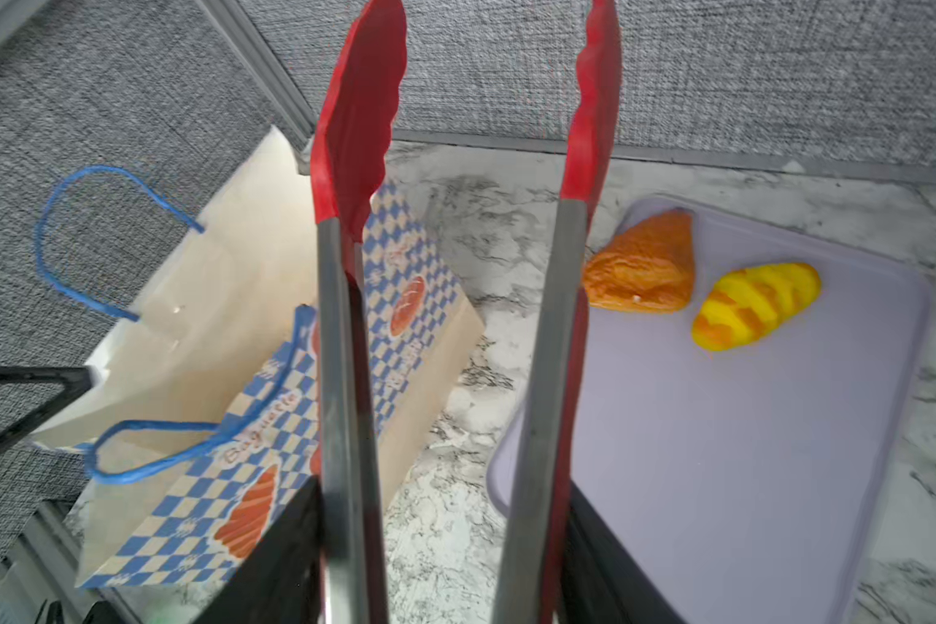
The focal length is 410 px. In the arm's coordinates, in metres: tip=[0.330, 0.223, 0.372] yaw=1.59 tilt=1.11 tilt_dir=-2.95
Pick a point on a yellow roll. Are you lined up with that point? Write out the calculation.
Yellow roll: at (756, 303)
Where the gripper would land if lowered straight down: (572, 561)
Gap right in the picture ≈ 0.200 m
Gap up in the picture ≈ 0.182 m
Picture right, in the arm's axes = (cos(yaw), sin(yaw)) = (cos(1.59), sin(1.59)) = (-0.019, 1.000)
Picture up, in the arm's axes = (-sin(yaw), cos(yaw)) = (-1.000, -0.019)
Move = gap right · picture right + gap up · picture up = 0.200 · (-0.019, 1.000) + 0.182 · (-1.000, -0.019) = (-0.186, 0.197) m
Target = tip + move = (0.330, 0.223) + (-0.186, 0.197) = (0.144, 0.420) m
Length of the move = √((-0.186)² + 0.197²) = 0.271 m
Lined up (within 0.02 m)? 0.271 ≥ 0.02, so no
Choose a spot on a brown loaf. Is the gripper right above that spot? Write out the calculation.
Brown loaf: at (642, 269)
Where the gripper would land if lowered straight down: (572, 561)
Gap right in the picture ≈ 0.114 m
Gap up in the picture ≈ 0.233 m
Picture right, in the arm's axes = (cos(yaw), sin(yaw)) = (cos(1.59), sin(1.59)) = (-0.019, 1.000)
Picture up, in the arm's axes = (-sin(yaw), cos(yaw)) = (-1.000, -0.019)
Move = gap right · picture right + gap up · picture up = 0.114 · (-0.019, 1.000) + 0.233 · (-1.000, -0.019) = (-0.235, 0.110) m
Target = tip + move = (0.330, 0.223) + (-0.235, 0.110) = (0.095, 0.333) m
Length of the move = √((-0.235)² + 0.110²) = 0.259 m
Lined up (within 0.02 m)? 0.259 ≥ 0.02, so no
